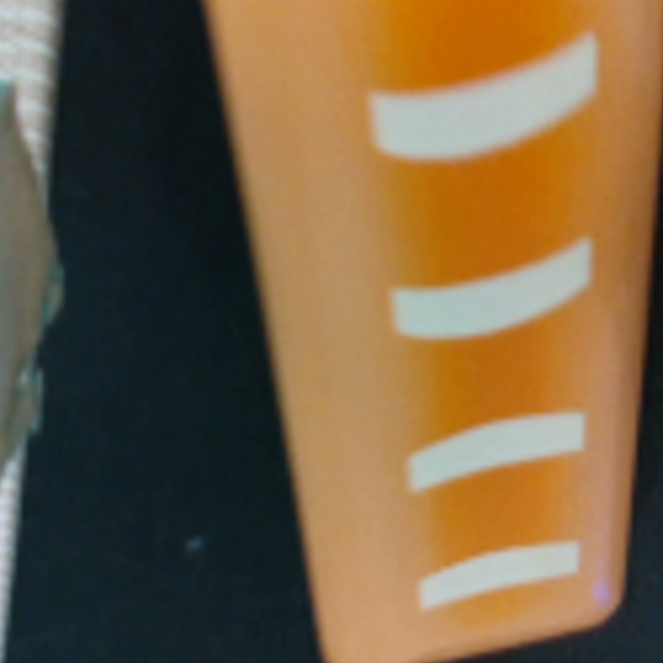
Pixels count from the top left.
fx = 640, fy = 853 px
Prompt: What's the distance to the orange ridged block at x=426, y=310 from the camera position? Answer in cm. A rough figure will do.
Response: It's roughly 7 cm from the lens.

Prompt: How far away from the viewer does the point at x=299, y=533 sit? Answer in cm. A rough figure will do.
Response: The camera is 11 cm from the point at x=299, y=533.

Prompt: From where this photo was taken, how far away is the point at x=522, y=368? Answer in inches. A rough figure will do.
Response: Maybe 3 in.

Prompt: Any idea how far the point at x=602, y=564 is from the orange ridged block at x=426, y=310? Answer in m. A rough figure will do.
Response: Estimated: 0.04 m.

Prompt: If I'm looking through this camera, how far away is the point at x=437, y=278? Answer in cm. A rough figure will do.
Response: Roughly 7 cm from the viewpoint.

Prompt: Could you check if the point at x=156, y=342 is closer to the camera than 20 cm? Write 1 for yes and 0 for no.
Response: 1

